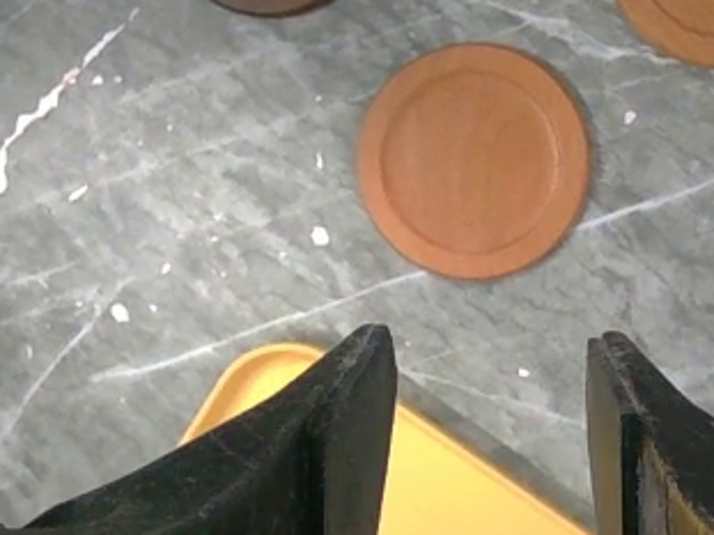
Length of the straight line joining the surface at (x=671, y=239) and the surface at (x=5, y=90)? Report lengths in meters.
0.279 meters
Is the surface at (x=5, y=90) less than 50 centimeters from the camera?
yes
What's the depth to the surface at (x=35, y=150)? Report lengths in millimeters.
403 millimeters
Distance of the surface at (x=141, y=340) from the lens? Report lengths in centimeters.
40.2 centimeters
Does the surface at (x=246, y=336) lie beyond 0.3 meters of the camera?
yes
